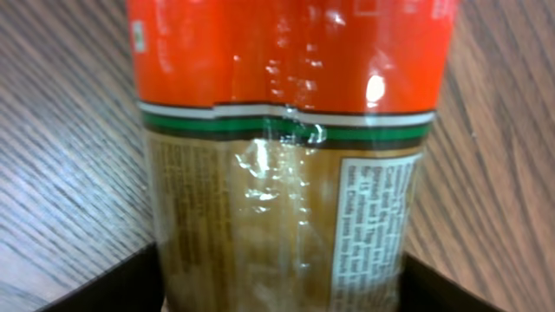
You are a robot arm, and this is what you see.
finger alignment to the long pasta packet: Right by 0.3 cm, up by 6.1 cm
